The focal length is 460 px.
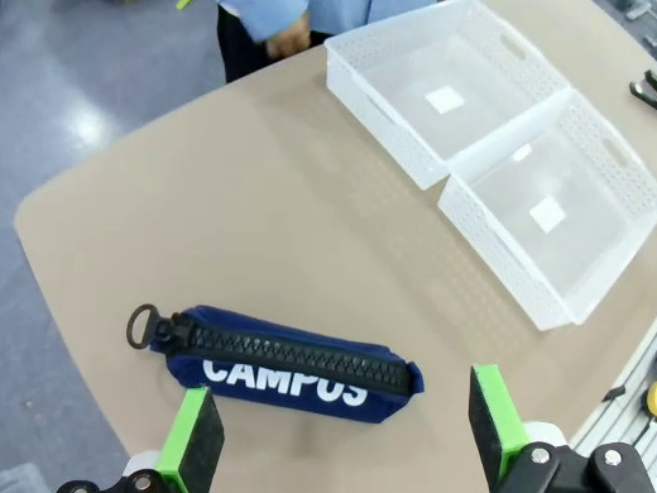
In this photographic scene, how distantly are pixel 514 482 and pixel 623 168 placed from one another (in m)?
0.630

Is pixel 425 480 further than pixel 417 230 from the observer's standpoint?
No

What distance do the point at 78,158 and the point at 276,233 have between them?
4.439 feet

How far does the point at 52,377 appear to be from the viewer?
1175 millimetres

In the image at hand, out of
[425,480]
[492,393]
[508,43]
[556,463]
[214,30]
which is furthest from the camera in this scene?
[214,30]

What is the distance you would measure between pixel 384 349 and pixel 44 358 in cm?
122.5

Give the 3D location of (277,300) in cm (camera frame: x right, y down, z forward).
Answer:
(-5.1, 5.4, 45.5)

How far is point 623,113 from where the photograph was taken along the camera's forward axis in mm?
680

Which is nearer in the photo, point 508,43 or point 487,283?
point 487,283

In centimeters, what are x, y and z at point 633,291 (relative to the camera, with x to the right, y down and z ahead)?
(41.9, 5.8, 53.1)

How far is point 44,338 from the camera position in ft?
3.997

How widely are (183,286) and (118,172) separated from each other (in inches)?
6.44

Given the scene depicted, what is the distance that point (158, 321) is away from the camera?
1.180 feet

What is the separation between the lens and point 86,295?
42.5cm

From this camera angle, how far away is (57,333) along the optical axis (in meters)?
1.231

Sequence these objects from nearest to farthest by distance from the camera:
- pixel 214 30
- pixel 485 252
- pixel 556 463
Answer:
pixel 556 463 → pixel 485 252 → pixel 214 30

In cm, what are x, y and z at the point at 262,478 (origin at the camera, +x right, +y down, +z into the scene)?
(-6.0, 21.3, 38.3)

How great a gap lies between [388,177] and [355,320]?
17.9 cm

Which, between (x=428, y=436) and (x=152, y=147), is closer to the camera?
(x=428, y=436)

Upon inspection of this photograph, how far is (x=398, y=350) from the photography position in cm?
45.2

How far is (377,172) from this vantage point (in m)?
0.535

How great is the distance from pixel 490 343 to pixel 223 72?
1.632m

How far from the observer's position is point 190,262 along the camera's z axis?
0.457 m
